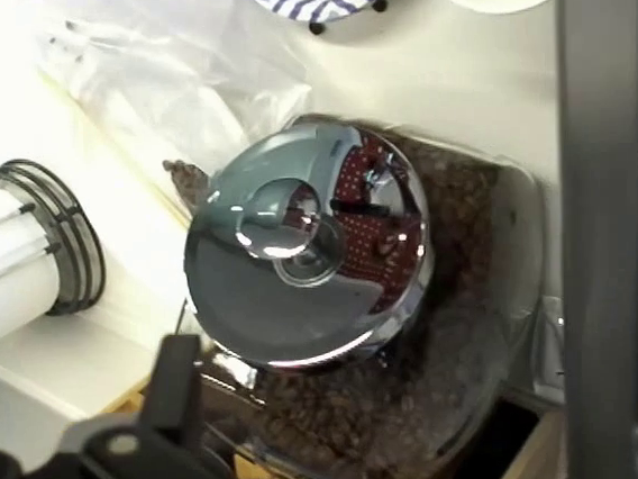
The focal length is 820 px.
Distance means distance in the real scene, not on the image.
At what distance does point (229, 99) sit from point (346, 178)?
0.196 metres

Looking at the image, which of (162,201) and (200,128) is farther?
(162,201)

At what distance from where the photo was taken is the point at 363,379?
45.1 centimetres

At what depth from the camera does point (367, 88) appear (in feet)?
1.740

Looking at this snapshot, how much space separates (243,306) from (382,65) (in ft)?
0.649

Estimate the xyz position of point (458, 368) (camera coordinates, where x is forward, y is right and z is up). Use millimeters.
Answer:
(442, 74, -69)

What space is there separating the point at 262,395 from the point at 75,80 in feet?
1.093

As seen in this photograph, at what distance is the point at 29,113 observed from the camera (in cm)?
75.4

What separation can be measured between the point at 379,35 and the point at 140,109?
0.707 feet

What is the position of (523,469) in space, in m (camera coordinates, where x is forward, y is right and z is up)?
(0.505, 0.124, -0.140)

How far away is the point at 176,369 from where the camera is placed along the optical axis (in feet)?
0.450

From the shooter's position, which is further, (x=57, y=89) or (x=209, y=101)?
(x=57, y=89)

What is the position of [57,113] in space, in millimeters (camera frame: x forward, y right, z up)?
(726, -233, 112)

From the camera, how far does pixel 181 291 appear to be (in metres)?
0.721

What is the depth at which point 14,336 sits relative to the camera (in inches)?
32.58

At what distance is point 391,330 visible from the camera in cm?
37.7

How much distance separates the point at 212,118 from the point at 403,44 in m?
0.156

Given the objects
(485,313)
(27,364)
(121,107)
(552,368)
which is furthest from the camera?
(27,364)

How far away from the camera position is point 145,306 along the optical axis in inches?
30.59

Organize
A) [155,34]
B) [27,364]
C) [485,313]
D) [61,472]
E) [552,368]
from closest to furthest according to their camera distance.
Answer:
[61,472] → [485,313] → [552,368] → [155,34] → [27,364]

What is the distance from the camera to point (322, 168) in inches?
15.82

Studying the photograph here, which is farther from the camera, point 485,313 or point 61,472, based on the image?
point 485,313
